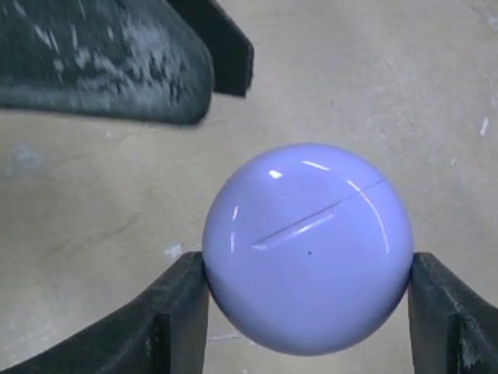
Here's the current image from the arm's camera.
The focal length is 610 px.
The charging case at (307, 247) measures 2 inches across.
